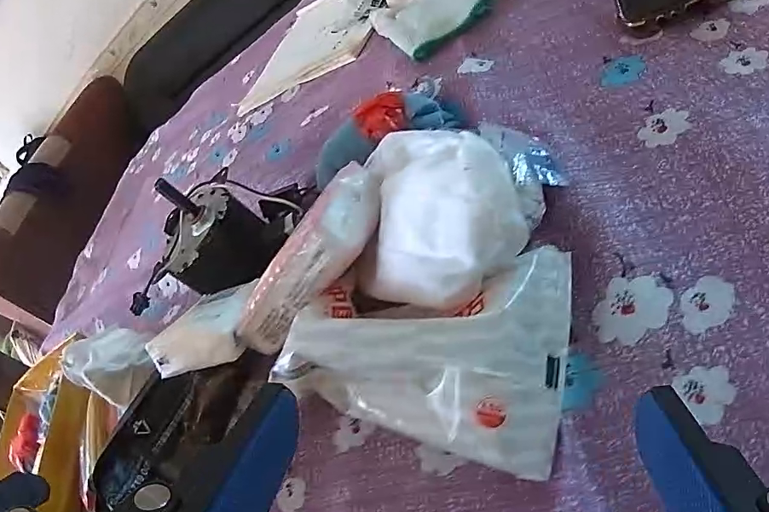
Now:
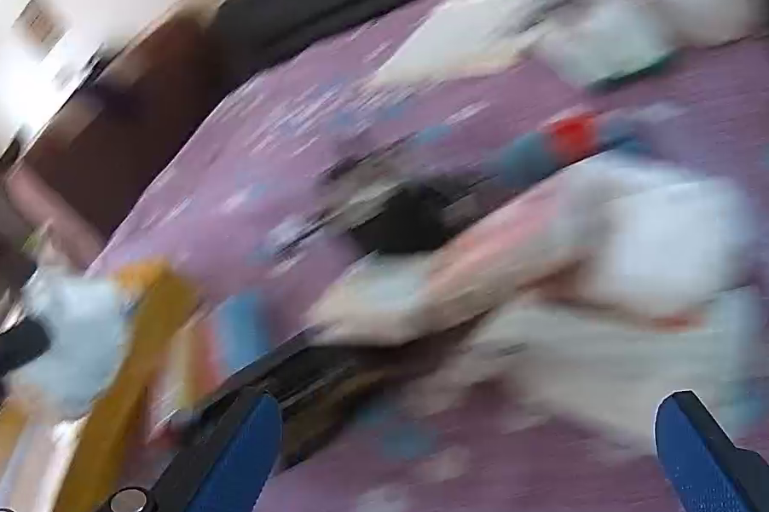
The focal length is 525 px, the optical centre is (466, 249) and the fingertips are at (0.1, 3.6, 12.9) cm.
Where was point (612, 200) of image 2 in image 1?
[383, 181]
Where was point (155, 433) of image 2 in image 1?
[85, 486]
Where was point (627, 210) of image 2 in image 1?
[393, 190]
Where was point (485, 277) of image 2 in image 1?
[280, 295]
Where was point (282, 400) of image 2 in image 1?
[153, 448]
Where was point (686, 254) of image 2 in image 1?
[450, 225]
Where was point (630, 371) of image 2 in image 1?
[434, 369]
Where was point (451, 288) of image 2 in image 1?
[257, 313]
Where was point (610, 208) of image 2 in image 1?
[382, 190]
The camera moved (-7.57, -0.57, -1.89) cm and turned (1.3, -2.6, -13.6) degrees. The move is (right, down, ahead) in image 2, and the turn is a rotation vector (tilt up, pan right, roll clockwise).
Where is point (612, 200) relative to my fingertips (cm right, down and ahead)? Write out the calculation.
Same point in image 1: (383, 181)
Lens distortion: small
Without the rotation = (383, 181) rotated by (-1.3, 2.6, 13.6) degrees = (424, 179)
Shift in x = 424 - 612 = -188 px
Pixels from centre = 424 - 466 = -42 px
Depth = (focal length * move right - pixels from centre * move ahead) / shift = (525 * (-7.57) - (-42) * (-1.89)) / (-188) = (-3974.25 - 79.38) / (-188) = -4053.63 / (-188) = 21.6 cm
Right of the camera ≈ 6.2 cm
Down from the camera ≈ -2.1 cm
From the fingertips = (right, down, depth) - fingertips = (6.2, -2.1, 21.6) - (0.1, 3.6, 12.9) = (6.1, -5.7, 8.7) cm
Between the fingers? no
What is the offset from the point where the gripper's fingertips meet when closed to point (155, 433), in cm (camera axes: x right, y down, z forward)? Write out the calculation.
Same point in image 1: (85, 486)
Lens distortion: too large to triangulate
Estimated depth ≈ 27.3 cm
Right of the camera ≈ -19.5 cm
Down from the camera ≈ 11.6 cm
From the fingertips = (right, down, depth) - fingertips = (-19.5, 11.6, 27.3) - (0.1, 3.6, 12.9) = (-19.6, 8.0, 14.4) cm
Between the fingers? no
